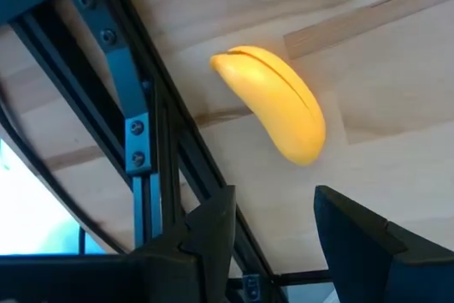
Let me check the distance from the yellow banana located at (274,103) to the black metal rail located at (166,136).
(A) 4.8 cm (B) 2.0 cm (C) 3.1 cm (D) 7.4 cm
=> D
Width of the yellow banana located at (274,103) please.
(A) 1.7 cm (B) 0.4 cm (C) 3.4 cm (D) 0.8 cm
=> C
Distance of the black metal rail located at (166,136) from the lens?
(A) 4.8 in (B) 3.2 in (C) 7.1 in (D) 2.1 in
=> C
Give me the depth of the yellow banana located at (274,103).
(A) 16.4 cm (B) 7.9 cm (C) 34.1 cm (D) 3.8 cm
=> A
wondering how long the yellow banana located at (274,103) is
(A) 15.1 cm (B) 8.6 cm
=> B
